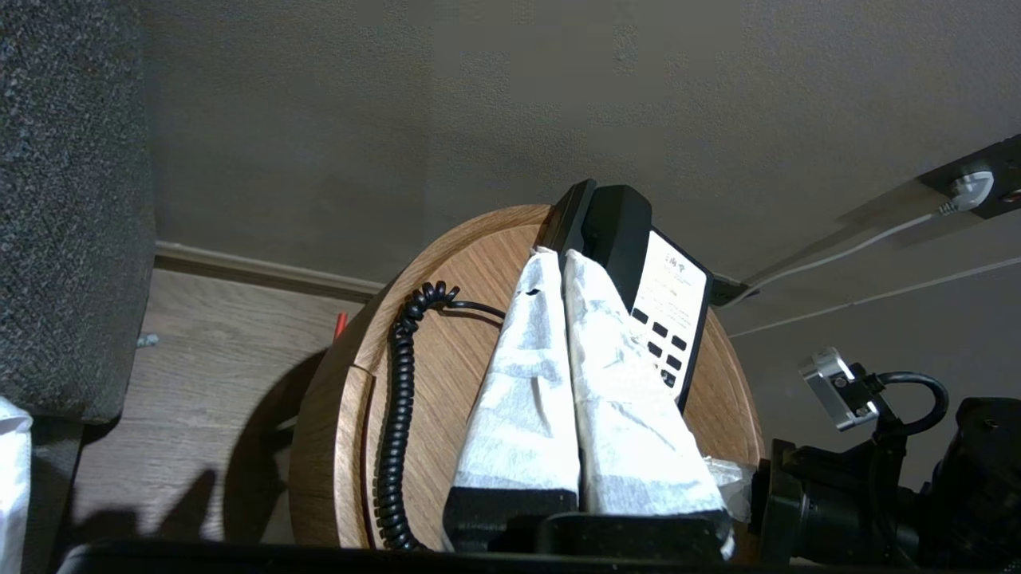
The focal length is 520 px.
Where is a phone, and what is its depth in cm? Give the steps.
Pixel: (601, 216)
Edge pixels: (568, 190), (698, 345)
Span in the image = sqrt((698 - 568)**2 + (345 - 190)**2) = 202 px
Real span ~ 16.4 cm
Depth = focal length * real span / span in the image = 520 * 16.4 / 202 = 42.2 cm
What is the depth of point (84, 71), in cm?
24.6
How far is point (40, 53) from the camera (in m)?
0.195
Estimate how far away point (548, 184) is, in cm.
59.8
